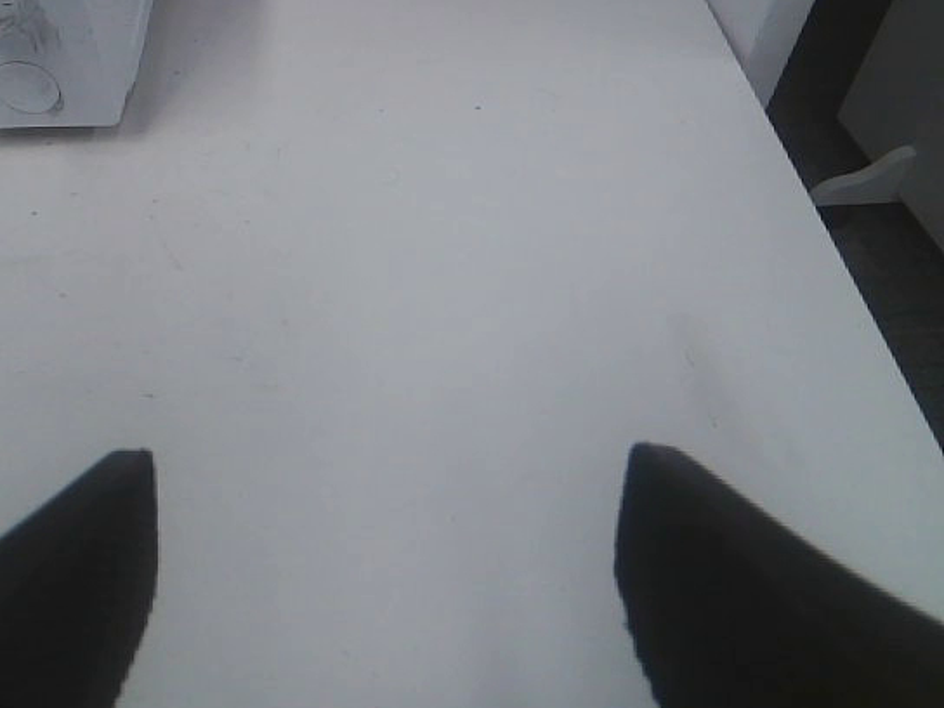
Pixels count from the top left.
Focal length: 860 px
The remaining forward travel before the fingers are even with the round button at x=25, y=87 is 0.399 m.
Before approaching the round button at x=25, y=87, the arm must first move 0.194 m to the left and 0.001 m up.
